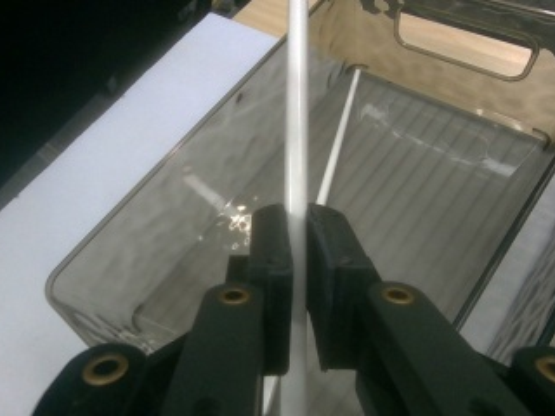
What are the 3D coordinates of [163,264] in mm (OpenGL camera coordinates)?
(-73, -36, -239)

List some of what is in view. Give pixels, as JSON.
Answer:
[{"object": "white chopstick", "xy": [295, 130]}]

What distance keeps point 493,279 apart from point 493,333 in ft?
0.096

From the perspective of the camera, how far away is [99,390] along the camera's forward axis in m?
0.049

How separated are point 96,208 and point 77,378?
10.21 inches

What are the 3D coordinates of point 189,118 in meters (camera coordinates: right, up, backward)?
(-0.073, 0.075, -0.312)

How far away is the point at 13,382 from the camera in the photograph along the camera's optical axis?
231 mm

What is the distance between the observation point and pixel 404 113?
0.273 meters

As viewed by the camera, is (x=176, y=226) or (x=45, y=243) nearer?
(x=176, y=226)

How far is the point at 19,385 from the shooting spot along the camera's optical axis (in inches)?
9.05

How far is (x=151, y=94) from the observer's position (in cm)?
33.4

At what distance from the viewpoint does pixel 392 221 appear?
237mm

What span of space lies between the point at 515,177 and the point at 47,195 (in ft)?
1.114

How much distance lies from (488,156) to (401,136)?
0.055 m

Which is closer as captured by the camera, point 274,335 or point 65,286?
point 274,335

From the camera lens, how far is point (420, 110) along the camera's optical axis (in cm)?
27.2

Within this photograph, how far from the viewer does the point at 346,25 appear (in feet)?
0.895

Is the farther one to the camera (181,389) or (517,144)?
(517,144)
